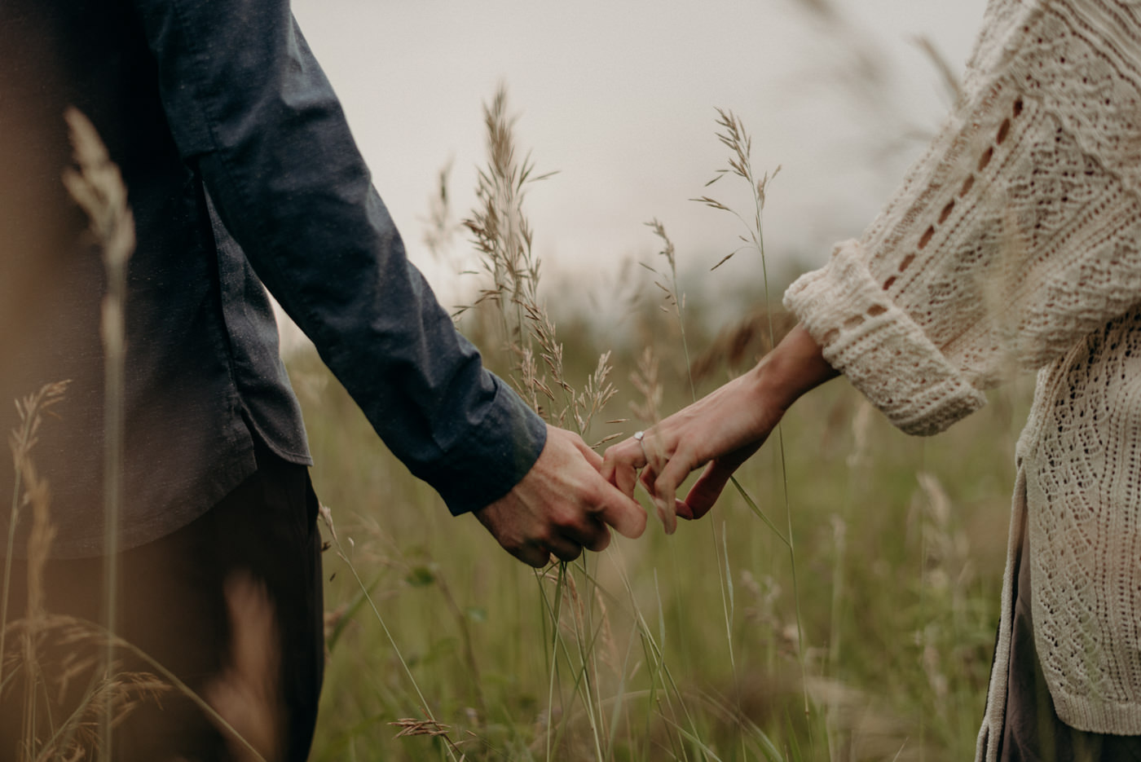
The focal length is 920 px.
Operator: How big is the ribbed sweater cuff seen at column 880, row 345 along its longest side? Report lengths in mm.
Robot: 170 mm
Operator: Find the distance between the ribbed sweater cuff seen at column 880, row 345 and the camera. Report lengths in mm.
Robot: 756 mm
